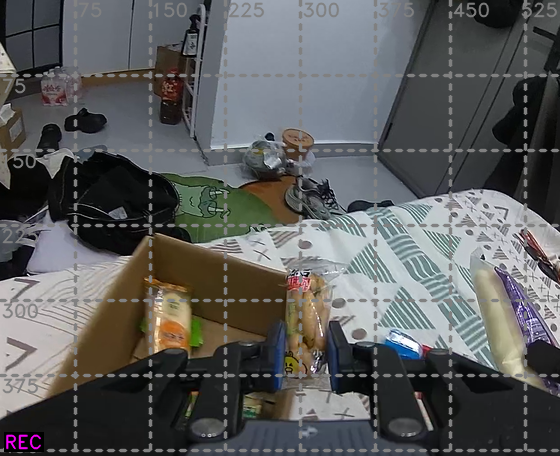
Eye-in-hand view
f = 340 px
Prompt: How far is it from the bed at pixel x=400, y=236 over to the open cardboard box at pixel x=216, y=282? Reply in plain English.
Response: 0.30 m or so.

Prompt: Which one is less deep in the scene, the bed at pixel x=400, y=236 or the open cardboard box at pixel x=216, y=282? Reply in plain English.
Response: The open cardboard box sits closer.

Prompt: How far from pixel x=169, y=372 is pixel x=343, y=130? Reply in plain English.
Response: About 1.60 m apart.

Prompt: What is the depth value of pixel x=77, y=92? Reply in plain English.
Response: Roughly 1.69 m from the viewpoint.

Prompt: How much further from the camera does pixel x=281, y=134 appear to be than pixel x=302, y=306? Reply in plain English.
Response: Pixel x=281, y=134 is farther by 1.30 m.

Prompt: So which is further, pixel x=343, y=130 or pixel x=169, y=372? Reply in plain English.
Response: Pixel x=343, y=130, it's more distant.

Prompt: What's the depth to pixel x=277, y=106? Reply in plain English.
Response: It's 1.33 m away.

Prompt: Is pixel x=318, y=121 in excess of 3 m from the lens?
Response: no

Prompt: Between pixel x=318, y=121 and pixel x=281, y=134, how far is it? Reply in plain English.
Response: It comes to 0.19 m.

